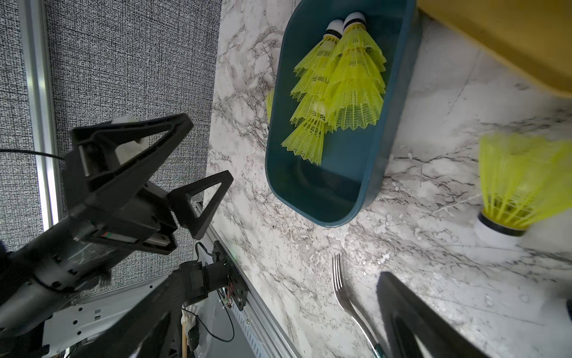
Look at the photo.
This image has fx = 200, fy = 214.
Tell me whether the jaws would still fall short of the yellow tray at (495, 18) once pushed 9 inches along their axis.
No

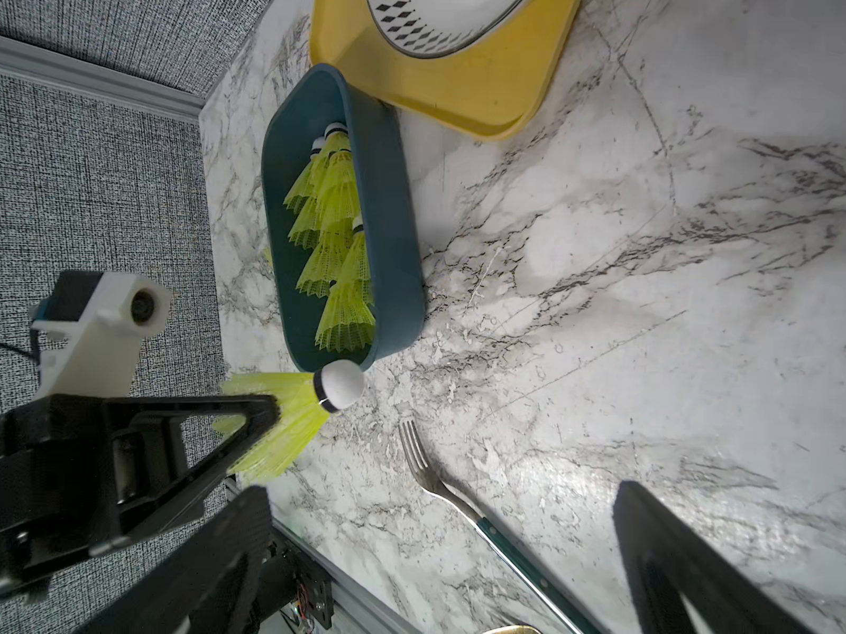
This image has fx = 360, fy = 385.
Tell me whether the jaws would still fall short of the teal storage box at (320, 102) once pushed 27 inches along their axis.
No

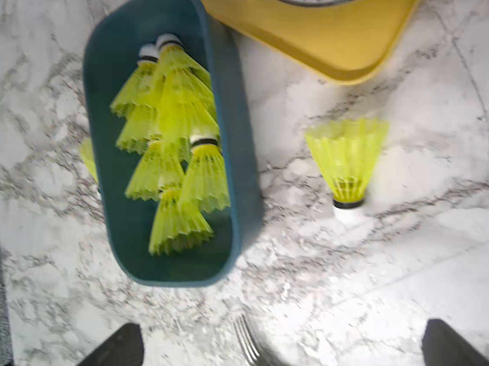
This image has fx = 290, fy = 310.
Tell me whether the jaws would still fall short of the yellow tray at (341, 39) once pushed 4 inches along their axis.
Yes

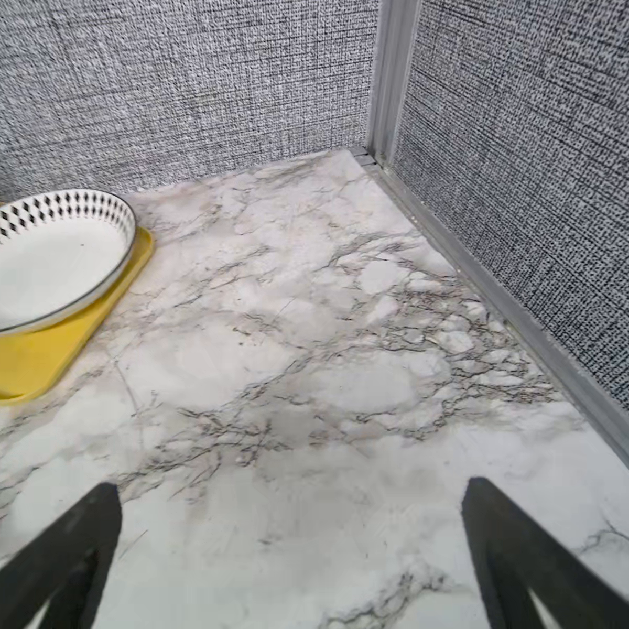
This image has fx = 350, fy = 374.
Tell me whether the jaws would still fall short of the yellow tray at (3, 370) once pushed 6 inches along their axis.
Yes

